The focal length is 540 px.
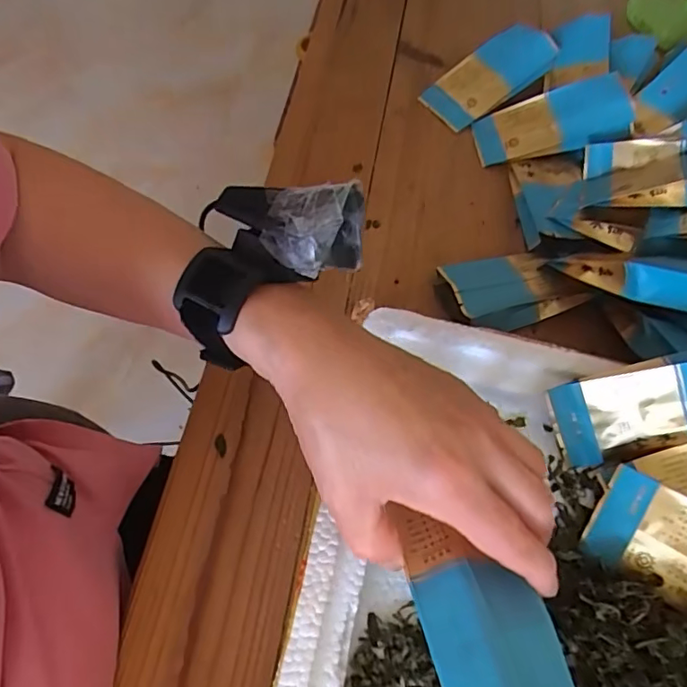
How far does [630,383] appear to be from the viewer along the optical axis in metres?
0.308

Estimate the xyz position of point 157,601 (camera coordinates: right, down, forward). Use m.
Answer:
(-0.102, 0.142, 0.299)

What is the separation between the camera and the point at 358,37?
54.7 centimetres

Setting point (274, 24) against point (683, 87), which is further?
point (274, 24)

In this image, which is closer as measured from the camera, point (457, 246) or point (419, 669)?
point (419, 669)

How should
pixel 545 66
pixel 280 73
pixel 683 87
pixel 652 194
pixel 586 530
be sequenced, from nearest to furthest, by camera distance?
1. pixel 586 530
2. pixel 652 194
3. pixel 683 87
4. pixel 545 66
5. pixel 280 73

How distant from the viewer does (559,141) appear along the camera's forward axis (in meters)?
0.473

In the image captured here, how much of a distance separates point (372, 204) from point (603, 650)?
0.333 meters

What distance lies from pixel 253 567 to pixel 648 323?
292 mm

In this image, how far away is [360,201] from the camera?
0.815ft

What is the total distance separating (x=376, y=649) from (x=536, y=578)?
9.6 centimetres

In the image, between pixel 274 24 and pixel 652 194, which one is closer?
pixel 652 194

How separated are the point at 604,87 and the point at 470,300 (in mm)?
242

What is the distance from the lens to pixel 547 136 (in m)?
0.475

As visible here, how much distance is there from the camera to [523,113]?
1.611 ft

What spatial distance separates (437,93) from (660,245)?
25.0cm

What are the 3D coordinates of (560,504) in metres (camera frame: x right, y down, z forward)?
(0.128, 0.095, 0.324)

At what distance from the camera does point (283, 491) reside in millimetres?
334

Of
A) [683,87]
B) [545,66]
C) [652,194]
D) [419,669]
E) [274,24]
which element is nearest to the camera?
[419,669]

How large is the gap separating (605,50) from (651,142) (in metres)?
0.159

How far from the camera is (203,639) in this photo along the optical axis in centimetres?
29.3

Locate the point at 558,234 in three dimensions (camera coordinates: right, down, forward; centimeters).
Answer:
(16.9, -8.6, 43.1)

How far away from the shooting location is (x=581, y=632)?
0.272 meters
